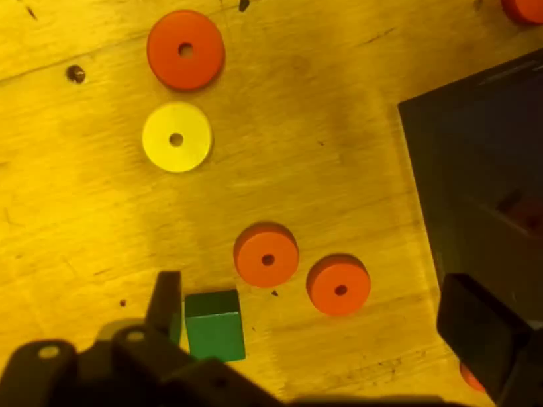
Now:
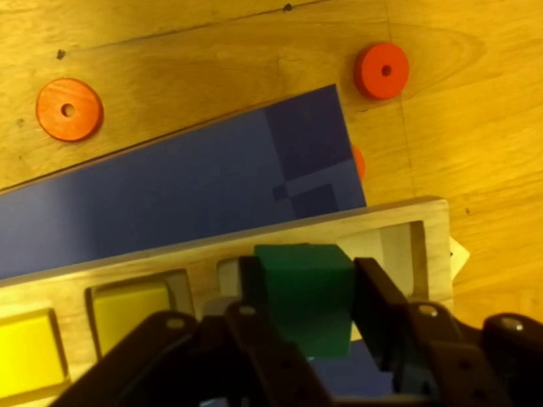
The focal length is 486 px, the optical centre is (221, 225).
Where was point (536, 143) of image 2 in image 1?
out of view
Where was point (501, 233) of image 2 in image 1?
out of view
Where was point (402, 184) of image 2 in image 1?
out of view
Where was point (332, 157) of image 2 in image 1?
out of view
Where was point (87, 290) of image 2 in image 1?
out of view
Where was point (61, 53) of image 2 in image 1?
out of view
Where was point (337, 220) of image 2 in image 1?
out of view
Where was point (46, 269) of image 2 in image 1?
out of view
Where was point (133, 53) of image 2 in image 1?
out of view
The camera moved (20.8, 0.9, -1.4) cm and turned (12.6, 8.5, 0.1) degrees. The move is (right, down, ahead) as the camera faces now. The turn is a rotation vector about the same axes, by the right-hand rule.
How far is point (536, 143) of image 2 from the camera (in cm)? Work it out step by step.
Same point in image 1: out of view, so can't triangulate
Depth ≈ 36.4 cm
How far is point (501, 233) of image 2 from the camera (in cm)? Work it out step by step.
Same point in image 1: out of view, so can't triangulate
Depth ≈ 37.2 cm
